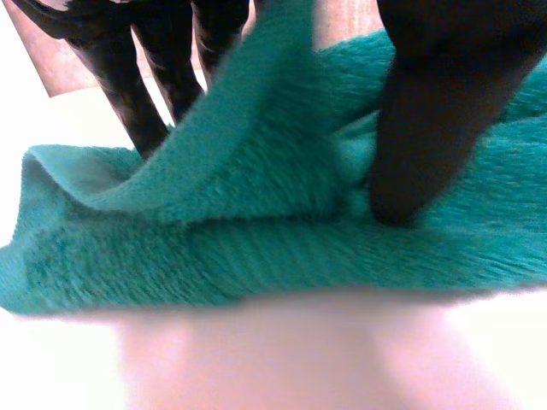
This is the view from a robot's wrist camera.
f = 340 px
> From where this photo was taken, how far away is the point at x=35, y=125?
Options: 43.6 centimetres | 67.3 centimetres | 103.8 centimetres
43.6 centimetres
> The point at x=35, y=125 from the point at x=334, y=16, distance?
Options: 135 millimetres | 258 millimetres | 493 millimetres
493 millimetres
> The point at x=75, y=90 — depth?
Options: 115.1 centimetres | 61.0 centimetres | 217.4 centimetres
61.0 centimetres
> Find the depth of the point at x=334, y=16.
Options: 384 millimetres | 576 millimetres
576 millimetres
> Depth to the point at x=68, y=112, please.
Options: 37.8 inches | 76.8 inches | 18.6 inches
18.6 inches
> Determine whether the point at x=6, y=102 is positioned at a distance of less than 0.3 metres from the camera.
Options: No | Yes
No
